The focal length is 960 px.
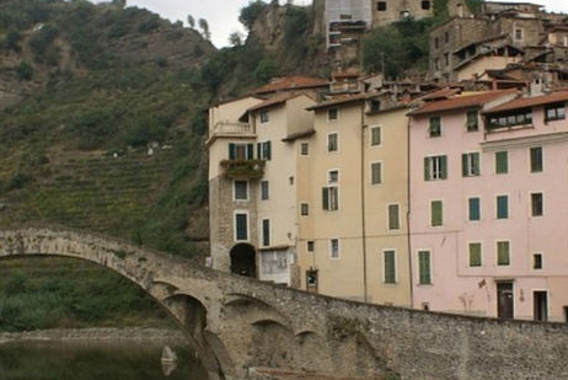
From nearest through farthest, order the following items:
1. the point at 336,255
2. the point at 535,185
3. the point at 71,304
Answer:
the point at 535,185
the point at 336,255
the point at 71,304

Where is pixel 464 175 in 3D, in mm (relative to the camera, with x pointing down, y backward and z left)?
(-561, -36568, -6876)

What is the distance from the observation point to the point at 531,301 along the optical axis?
34.2 metres

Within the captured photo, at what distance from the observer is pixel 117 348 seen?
203 ft

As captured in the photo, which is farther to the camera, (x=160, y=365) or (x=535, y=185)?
(x=160, y=365)

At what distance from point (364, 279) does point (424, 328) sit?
6.66m

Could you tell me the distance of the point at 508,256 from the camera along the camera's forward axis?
115 ft

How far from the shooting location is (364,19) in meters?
74.7

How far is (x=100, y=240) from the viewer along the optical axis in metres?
39.0

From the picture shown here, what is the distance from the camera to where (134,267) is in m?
38.5

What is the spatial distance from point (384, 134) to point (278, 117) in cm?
613

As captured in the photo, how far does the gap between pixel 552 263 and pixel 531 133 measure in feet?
15.6

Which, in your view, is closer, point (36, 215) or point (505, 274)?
point (505, 274)

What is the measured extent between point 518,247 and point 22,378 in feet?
84.9

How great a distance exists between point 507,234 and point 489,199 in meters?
1.46

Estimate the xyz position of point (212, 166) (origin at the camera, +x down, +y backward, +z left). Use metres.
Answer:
(-1.12, -46.52, 3.46)

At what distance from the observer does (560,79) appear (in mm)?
43094

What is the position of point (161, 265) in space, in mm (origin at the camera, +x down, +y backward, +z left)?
(2989, -38304, 4863)

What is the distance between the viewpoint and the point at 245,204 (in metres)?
44.6

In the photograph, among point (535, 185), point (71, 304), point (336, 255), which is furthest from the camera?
point (71, 304)

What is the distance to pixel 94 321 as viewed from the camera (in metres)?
70.3

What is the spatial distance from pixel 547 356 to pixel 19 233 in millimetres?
21607

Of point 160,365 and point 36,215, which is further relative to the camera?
point 36,215
